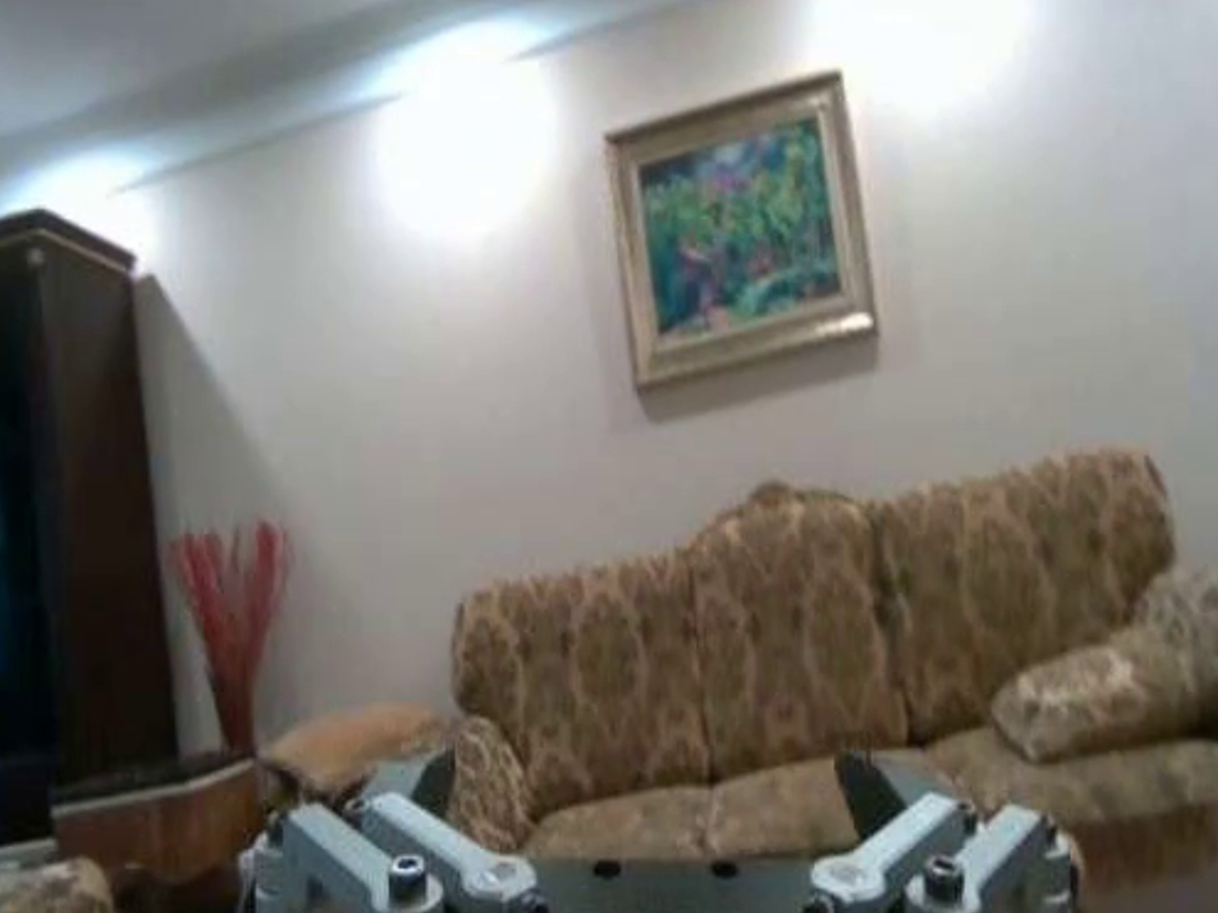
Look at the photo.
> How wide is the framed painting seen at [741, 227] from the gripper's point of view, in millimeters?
785 mm
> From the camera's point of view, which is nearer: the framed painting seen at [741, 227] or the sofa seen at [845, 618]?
the sofa
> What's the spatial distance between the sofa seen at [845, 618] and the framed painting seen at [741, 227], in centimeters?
103.9 cm
